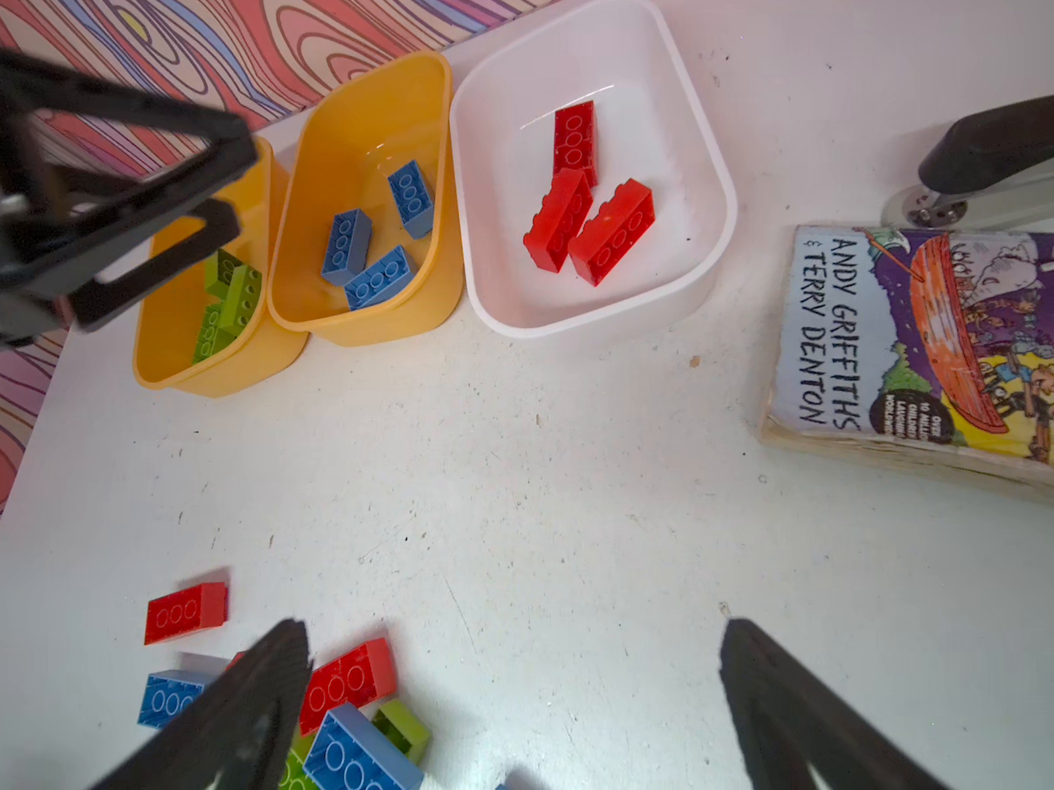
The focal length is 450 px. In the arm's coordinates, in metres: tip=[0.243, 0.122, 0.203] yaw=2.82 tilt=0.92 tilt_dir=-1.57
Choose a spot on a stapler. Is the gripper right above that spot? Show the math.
Stapler: pixel (1028, 149)
Where the gripper would land: (633, 604)
Error right in the picture ≈ 0.209 m
Error up in the picture ≈ 0.183 m
Picture right, in the arm's axes = (cos(yaw), sin(yaw)) = (cos(2.82), sin(2.82)) = (-0.949, 0.316)
Picture up, in the arm's axes = (-sin(yaw), cos(yaw)) = (-0.316, -0.949)
Move = error right × picture right + error up × picture up = 0.209 × (-0.949, 0.316) + 0.183 × (-0.316, -0.949) = (-0.256, -0.108) m
Target = tip + move = (0.243, 0.122) + (-0.256, -0.108) = (-0.013, 0.014) m
Length of the move = √((-0.256)² + (-0.108)²) = 0.278 m
Lined up (within 0.02 m)? 0.278 ≥ 0.02, so no
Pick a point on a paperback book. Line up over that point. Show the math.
Paperback book: pixel (975, 352)
Where the gripper would land: (633, 604)
Error right in the picture ≈ 0.176 m
Error up in the picture ≈ 0.105 m
Picture right, in the arm's axes = (cos(yaw), sin(yaw)) = (cos(2.82), sin(2.82)) = (-0.949, 0.316)
Picture up, in the arm's axes = (-sin(yaw), cos(yaw)) = (-0.316, -0.949)
Move = error right × picture right + error up × picture up = 0.176 × (-0.949, 0.316) + 0.105 × (-0.316, -0.949) = (-0.200, -0.044) m
Target = tip + move = (0.243, 0.122) + (-0.200, -0.044) = (0.043, 0.078) m
Length of the move = √((-0.200)² + (-0.044)²) = 0.205 m
Lined up before the move (within 0.02 m)? 0.205 ≥ 0.02, so no
